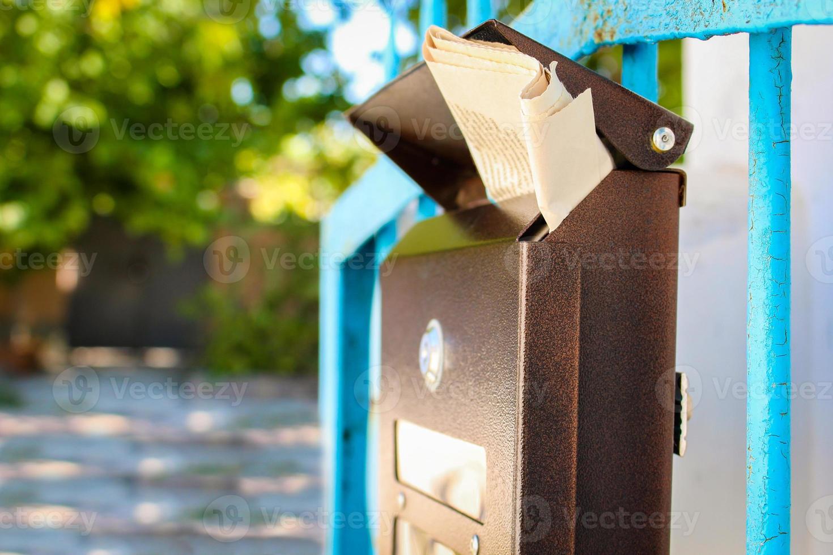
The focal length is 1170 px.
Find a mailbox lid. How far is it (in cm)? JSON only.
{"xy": [442, 139], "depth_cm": 61.4}
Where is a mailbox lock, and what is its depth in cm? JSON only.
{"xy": [432, 355], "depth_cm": 54.8}
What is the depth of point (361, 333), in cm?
85.2
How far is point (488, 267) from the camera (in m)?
0.498
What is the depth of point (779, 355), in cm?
46.9
